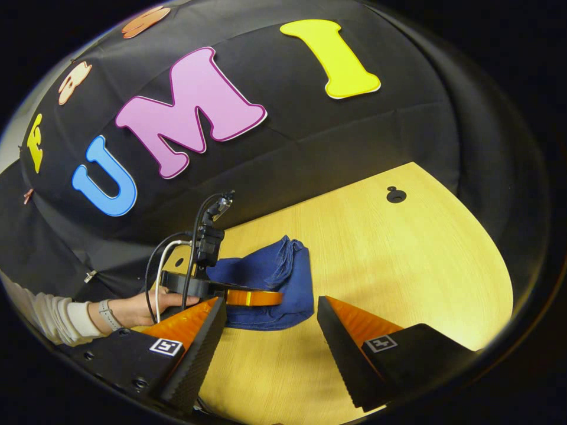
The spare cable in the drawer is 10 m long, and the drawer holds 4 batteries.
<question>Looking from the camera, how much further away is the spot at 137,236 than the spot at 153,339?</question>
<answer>Looks like 60.3 centimeters.</answer>
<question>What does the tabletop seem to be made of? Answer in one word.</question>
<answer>Wood</answer>
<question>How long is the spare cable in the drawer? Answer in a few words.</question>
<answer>10 m</answer>
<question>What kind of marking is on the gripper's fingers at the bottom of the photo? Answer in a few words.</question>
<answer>Black-and-white square tags</answer>
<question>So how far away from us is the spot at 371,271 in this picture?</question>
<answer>It's 31.5 centimeters away.</answer>
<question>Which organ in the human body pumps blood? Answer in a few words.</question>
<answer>The heart</answer>
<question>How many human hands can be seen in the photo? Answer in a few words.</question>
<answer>Just one</answer>
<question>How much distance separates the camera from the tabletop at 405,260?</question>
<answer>29.1 centimeters, roughly.</answer>
